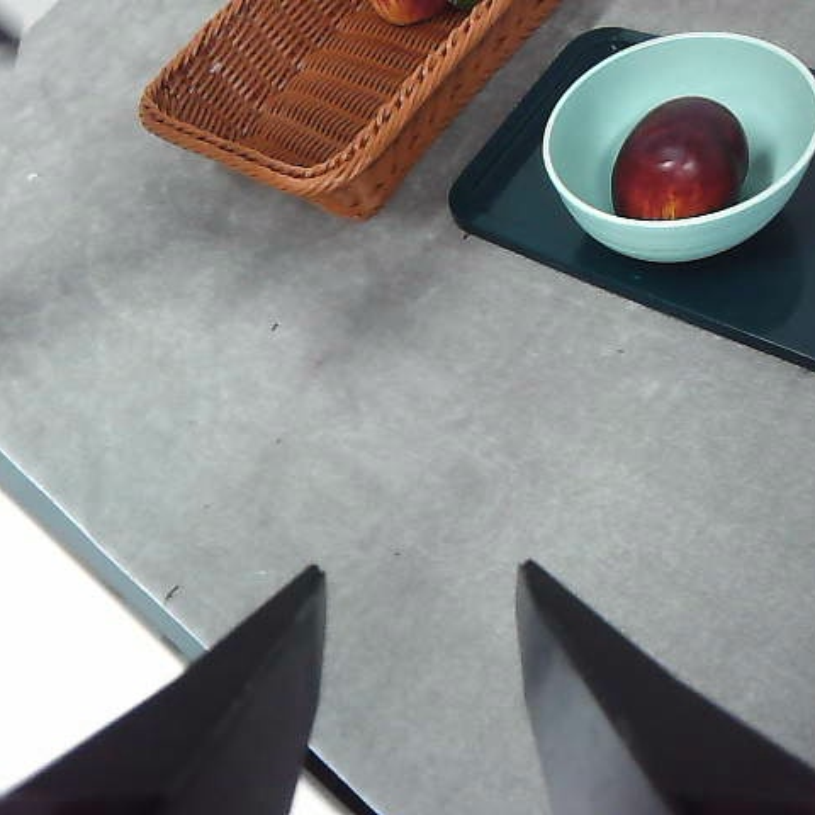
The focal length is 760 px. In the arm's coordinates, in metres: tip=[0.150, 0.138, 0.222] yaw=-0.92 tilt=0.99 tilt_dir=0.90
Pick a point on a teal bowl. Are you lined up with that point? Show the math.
Teal bowl: at (741, 72)
Going straight down, the gripper lands at: (607, 770)
Gap right in the image: about 0.108 m
Gap up in the image: about 0.294 m
Image right, in the arm's axes = (cos(yaw), sin(yaw)) = (cos(-0.92), sin(-0.92)) = (0.606, -0.796)
Image up, in the arm's axes = (-sin(yaw), cos(yaw)) = (0.796, 0.606)
Move = gap right * image right + gap up * image up = 0.108 * (0.606, -0.796) + 0.294 * (0.796, 0.606) = (0.299, 0.092) m
Goal = tip + move = (0.150, 0.138) + (0.299, 0.092) = (0.449, 0.230) m
Length of the move = sqrt(0.299^2 + 0.092^2) = 0.313 m
Lined up (within 0.02 m)? 0.313 >= 0.02, so no
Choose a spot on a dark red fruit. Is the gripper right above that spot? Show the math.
Dark red fruit: at (681, 165)
Going straight down, the gripper lands at: (607, 770)
Gap right in the image: about 0.071 m
Gap up in the image: about 0.232 m
Image right, in the arm's axes = (cos(yaw), sin(yaw)) = (cos(-0.92), sin(-0.92)) = (0.606, -0.796)
Image up, in the arm's axes = (-sin(yaw), cos(yaw)) = (0.796, 0.606)
Move = gap right * image right + gap up * image up = 0.071 * (0.606, -0.796) + 0.232 * (0.796, 0.606) = (0.228, 0.084) m
Goal = tip + move = (0.150, 0.138) + (0.228, 0.084) = (0.378, 0.222) m
Length of the move = sqrt(0.228^2 + 0.084^2) = 0.243 m
Lined up (within 0.02 m)? 0.243 >= 0.02, so no
